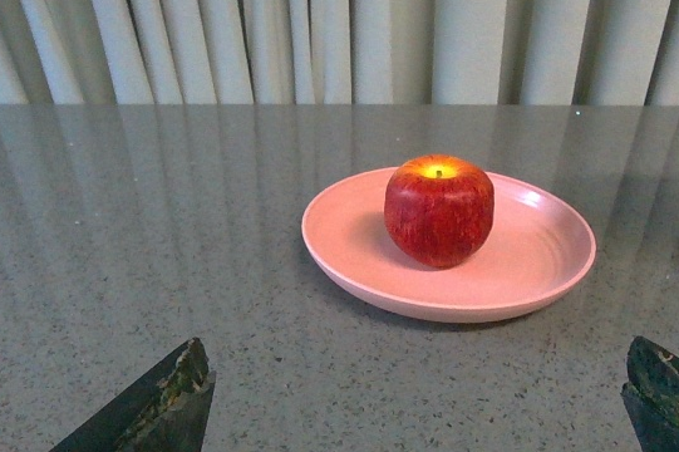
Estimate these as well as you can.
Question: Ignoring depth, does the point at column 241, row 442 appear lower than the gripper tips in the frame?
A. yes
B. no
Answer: A

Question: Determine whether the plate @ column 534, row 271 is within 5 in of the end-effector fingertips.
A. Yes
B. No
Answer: B

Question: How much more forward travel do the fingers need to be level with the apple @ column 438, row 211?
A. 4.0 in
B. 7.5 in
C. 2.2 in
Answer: B

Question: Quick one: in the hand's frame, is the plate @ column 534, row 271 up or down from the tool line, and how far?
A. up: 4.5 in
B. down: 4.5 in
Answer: B

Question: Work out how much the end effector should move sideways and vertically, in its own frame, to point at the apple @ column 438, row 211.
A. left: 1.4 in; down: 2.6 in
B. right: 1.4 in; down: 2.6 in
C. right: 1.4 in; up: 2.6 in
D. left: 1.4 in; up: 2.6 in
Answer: B

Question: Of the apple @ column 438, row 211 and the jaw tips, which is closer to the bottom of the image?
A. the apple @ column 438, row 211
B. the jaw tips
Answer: B

